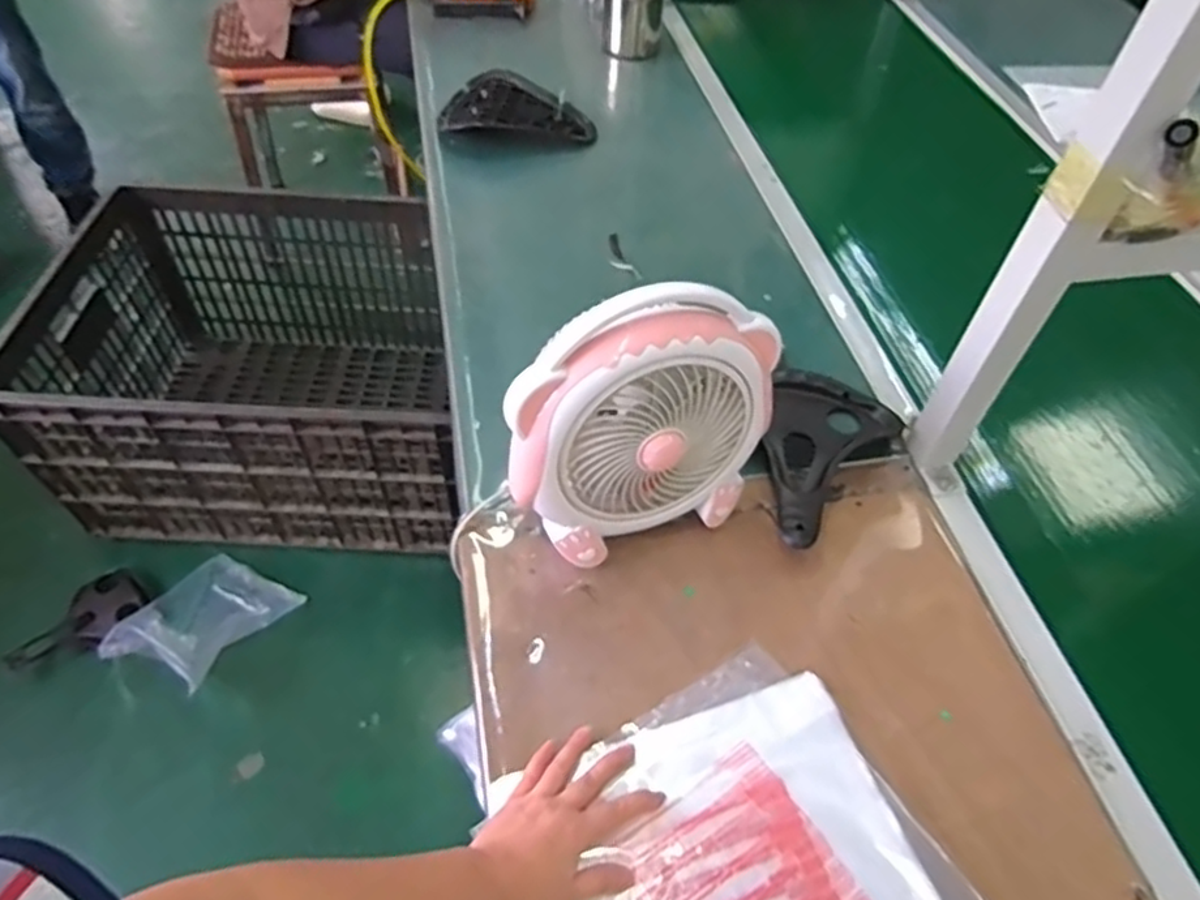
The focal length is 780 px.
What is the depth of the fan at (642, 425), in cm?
71.2
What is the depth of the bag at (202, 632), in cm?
147.1
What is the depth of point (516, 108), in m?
1.281
